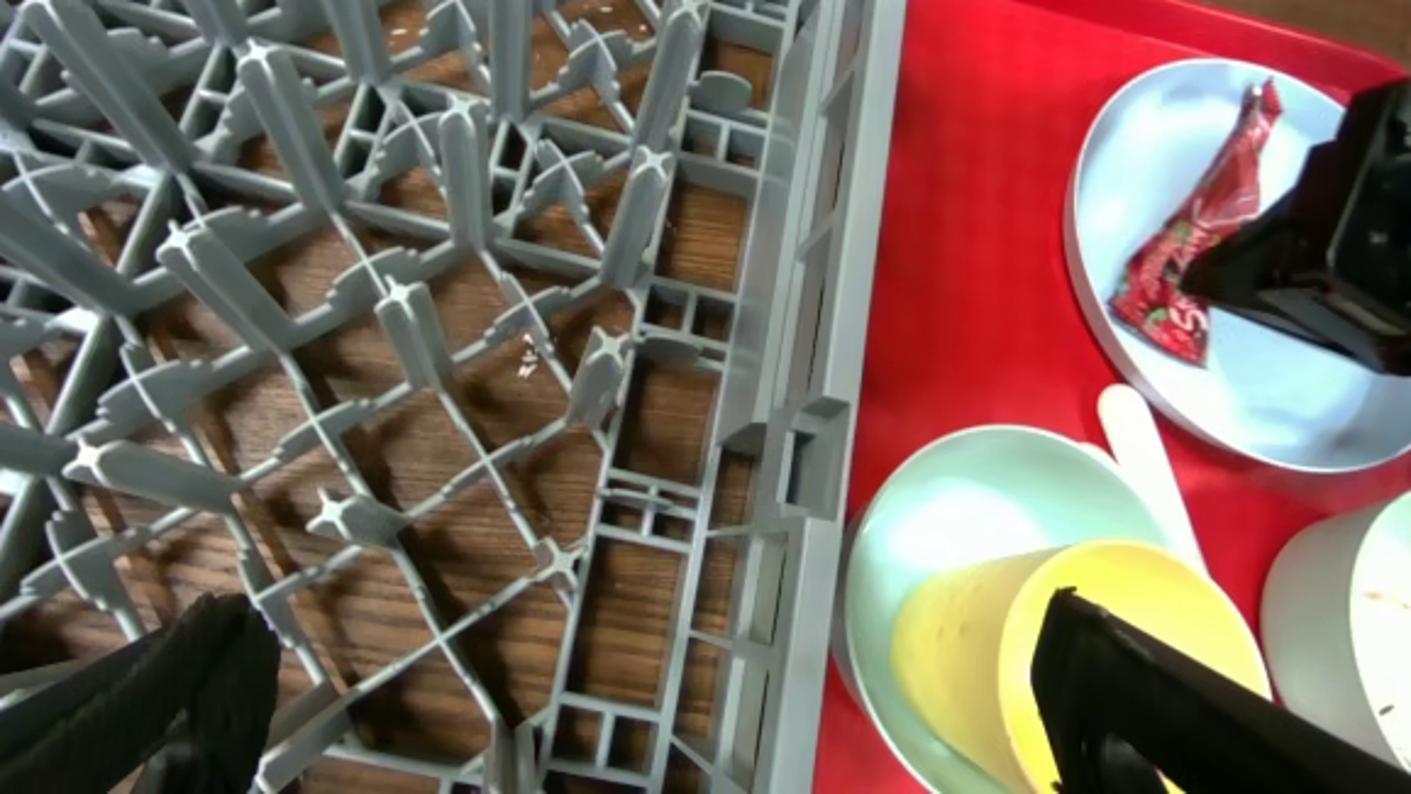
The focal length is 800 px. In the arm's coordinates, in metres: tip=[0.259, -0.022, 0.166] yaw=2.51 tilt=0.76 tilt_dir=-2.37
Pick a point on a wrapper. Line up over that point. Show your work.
Wrapper: at (1197, 233)
Going straight down, the gripper lands at: (568, 609)
Error right in the picture ≈ 0.251 m
Error up in the picture ≈ 0.149 m
Picture right, in the arm's axes = (cos(yaw), sin(yaw)) = (cos(2.51), sin(2.51)) = (-0.807, 0.590)
Picture up, in the arm's axes = (-sin(yaw), cos(yaw)) = (-0.590, -0.807)
Move = error right * picture right + error up * picture up = 0.251 * (-0.807, 0.590) + 0.149 * (-0.590, -0.807) = (-0.290, 0.028) m
New position = tip + move = (0.259, -0.022) + (-0.290, 0.028) = (-0.031, 0.006) m
Distance to move = sqrt((-0.290)^2 + 0.028^2) = 0.291 m
Lined up to begin with (within 0.02 m)? 0.291 >= 0.02, so no
